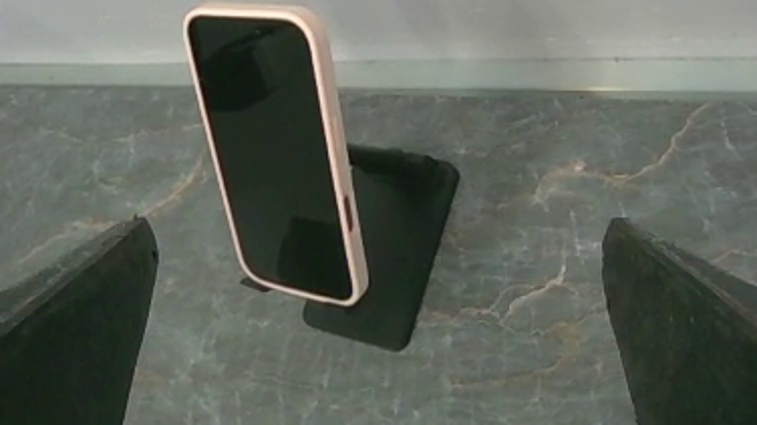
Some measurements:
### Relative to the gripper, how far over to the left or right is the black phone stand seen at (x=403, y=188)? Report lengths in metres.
right: 0.012

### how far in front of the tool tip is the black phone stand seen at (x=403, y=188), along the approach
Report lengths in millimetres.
202

